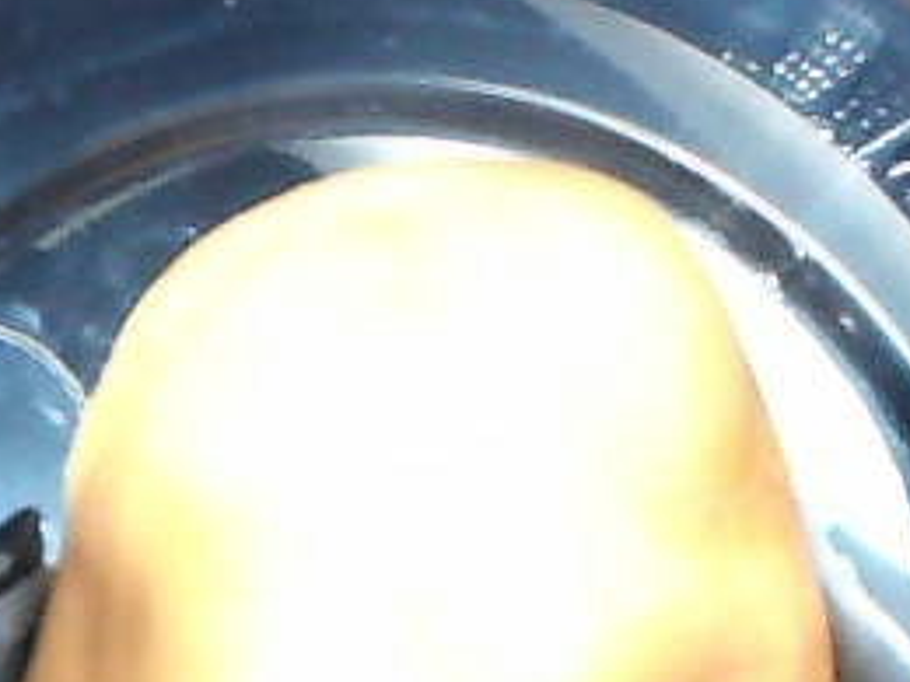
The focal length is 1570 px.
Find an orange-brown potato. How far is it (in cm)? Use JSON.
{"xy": [435, 645], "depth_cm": 9.4}
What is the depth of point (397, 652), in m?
0.094
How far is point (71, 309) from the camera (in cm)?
17.3
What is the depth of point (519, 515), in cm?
9.7
